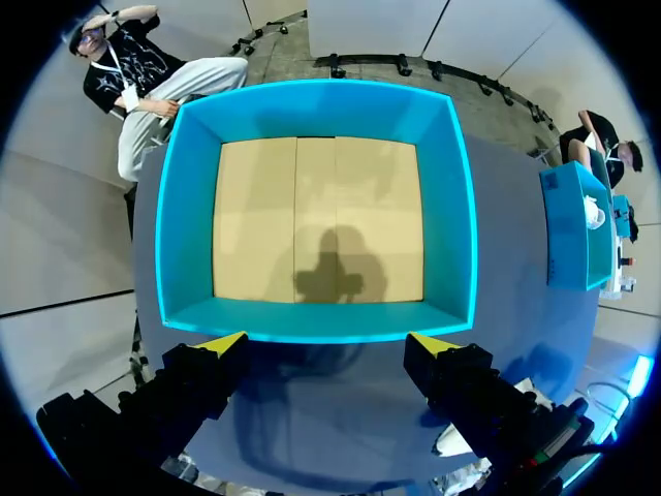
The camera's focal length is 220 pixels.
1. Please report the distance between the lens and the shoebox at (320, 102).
I'd say 24.5 cm.
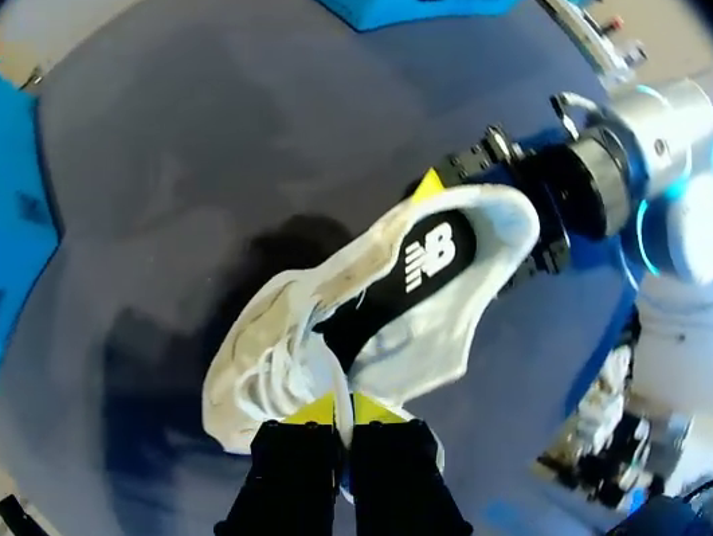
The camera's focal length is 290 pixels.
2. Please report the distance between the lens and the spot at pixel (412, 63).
I'd say 26.8 cm.
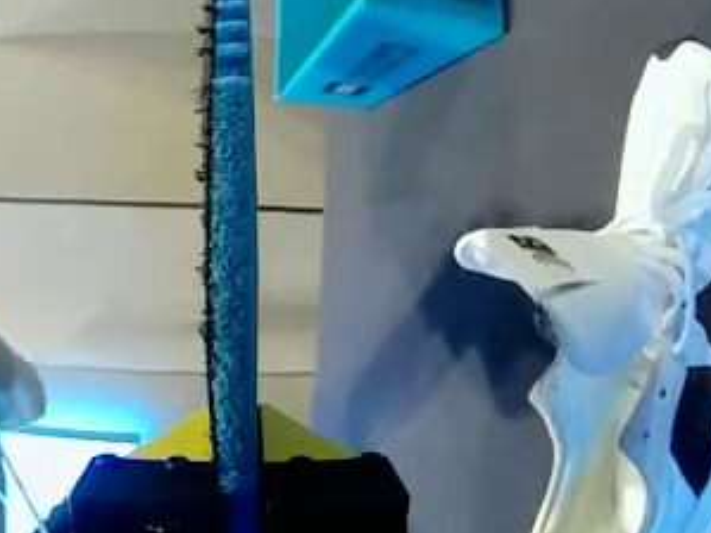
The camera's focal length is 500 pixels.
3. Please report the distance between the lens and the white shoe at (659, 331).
I'd say 17.2 cm.
